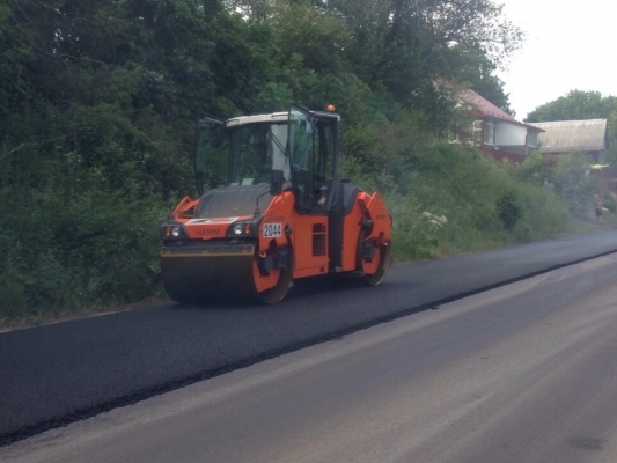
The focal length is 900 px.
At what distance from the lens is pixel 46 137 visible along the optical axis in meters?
17.3

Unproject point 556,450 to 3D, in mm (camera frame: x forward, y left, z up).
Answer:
(6222, -1719, -1522)

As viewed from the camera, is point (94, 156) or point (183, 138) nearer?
point (94, 156)

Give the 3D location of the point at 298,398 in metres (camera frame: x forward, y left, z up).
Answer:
(7.73, 0.09, -1.44)

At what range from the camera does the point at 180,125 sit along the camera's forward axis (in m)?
21.2

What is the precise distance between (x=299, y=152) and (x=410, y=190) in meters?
16.9

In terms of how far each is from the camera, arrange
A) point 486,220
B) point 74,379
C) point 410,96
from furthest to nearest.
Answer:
1. point 410,96
2. point 486,220
3. point 74,379

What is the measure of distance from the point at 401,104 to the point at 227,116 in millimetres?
14117

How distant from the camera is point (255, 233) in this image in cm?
1223

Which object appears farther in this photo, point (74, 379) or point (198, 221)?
point (198, 221)

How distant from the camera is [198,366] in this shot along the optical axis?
28.6 feet

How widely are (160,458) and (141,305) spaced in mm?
7608

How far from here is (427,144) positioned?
3461 cm

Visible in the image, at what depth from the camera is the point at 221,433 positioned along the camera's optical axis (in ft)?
22.0

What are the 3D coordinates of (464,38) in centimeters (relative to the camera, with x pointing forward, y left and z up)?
(3572, -622, 767)

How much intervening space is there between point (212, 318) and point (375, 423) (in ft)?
16.6

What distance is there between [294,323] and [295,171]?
9.71ft

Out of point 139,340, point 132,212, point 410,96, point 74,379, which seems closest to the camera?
point 74,379

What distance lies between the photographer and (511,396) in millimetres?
7761

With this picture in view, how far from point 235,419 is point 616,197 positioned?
59.2 m

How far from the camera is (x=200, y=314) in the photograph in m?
12.2

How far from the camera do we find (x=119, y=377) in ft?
27.1

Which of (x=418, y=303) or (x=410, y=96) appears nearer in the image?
(x=418, y=303)
